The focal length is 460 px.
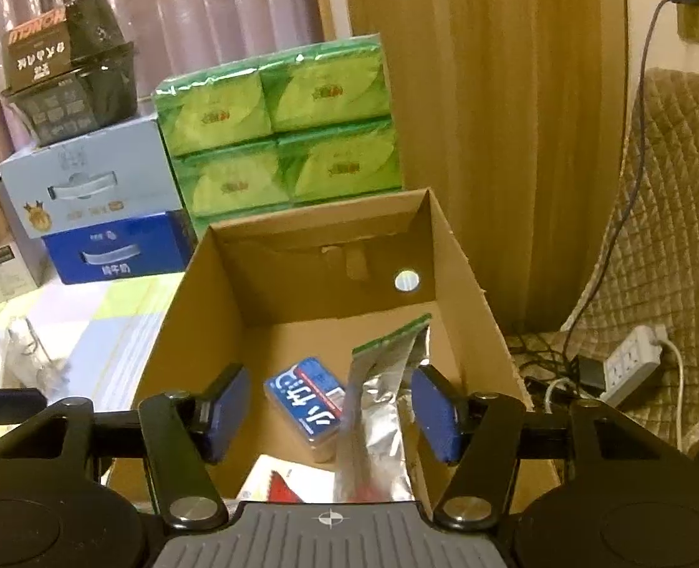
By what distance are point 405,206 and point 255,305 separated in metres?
0.182

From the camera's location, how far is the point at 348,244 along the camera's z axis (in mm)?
435

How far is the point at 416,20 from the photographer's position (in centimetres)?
61.9

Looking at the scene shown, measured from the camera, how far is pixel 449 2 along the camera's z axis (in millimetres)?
605

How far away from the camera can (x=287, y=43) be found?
1306 millimetres

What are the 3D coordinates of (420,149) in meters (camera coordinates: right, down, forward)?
(0.118, -0.219, 0.741)

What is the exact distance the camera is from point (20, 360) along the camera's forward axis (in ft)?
1.348

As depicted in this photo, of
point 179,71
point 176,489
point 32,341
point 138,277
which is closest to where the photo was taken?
point 176,489

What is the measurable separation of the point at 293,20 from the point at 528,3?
880mm

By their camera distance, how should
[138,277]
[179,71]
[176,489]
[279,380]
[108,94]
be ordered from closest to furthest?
1. [176,489]
2. [279,380]
3. [108,94]
4. [138,277]
5. [179,71]

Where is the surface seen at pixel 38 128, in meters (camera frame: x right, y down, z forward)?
(-0.411, -0.202, 0.495)

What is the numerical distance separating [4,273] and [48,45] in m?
0.362

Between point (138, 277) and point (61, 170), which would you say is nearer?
point (61, 170)

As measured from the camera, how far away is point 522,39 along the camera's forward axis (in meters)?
0.644

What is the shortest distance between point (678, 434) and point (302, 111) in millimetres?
675

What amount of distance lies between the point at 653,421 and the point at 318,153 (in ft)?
2.127

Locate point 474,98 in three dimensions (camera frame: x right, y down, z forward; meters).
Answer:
(0.205, -0.297, 0.696)

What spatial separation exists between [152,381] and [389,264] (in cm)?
25.7

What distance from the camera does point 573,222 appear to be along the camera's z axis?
851 mm

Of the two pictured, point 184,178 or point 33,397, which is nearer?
point 33,397

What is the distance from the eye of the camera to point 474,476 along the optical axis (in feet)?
0.220

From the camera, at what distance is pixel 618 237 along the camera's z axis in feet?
2.363
